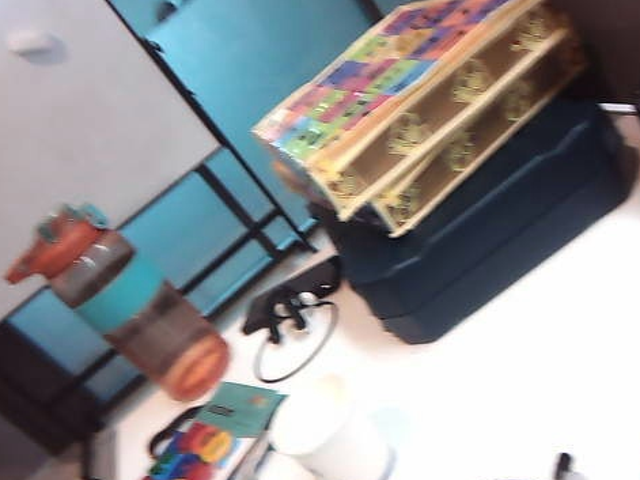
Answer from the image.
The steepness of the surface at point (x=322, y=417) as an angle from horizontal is 1 degree.
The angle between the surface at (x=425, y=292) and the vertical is 1 degree.
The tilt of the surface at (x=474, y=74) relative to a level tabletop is 85 degrees.
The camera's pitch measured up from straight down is 68 degrees.
